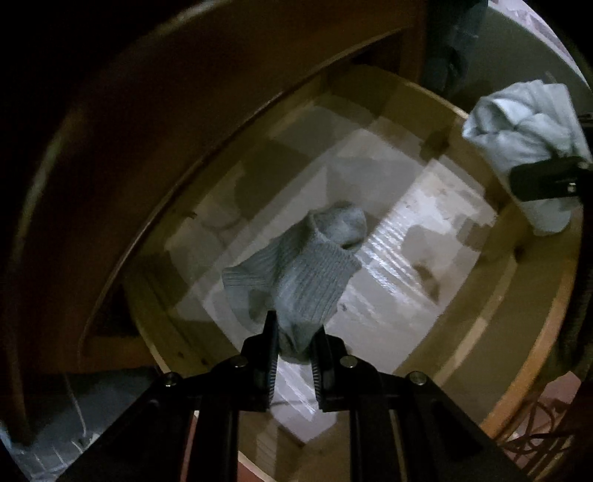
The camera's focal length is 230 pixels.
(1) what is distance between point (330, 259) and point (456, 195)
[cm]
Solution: 19.7 cm
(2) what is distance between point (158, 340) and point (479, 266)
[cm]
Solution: 31.8 cm
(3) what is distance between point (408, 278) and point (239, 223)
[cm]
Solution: 18.7 cm
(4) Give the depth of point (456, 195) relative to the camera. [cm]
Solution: 19.8 cm
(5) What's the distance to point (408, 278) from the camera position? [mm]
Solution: 195 mm
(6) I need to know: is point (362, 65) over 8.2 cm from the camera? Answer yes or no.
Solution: yes
